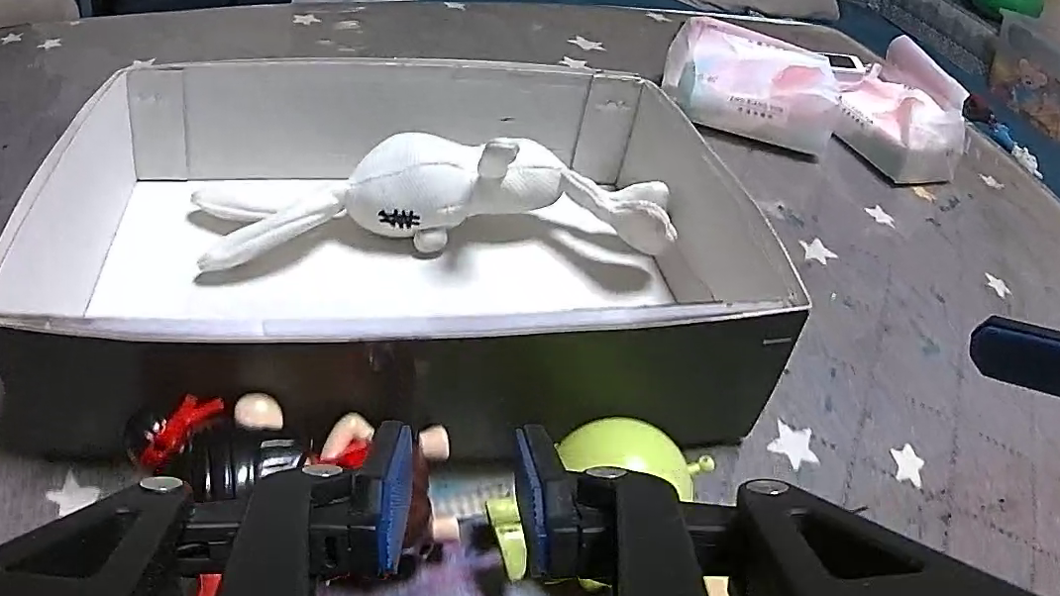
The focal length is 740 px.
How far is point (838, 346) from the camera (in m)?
0.333
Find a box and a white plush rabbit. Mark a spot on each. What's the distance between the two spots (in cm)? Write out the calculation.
Box: at (548, 324), depth ~ 22.0 cm
White plush rabbit: at (416, 185), depth ~ 32.6 cm
Difference in the image plane ~ 7.0 cm
Depth difference = 32.6 - 22.0 = 10.6 cm
Total distance = sqrt(difference in the image plane**2 + depth difference**2) = sqrt(7.0**2 + 10.6**2) = 12.7 cm
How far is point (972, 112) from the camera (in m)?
1.489
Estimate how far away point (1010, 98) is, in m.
1.543
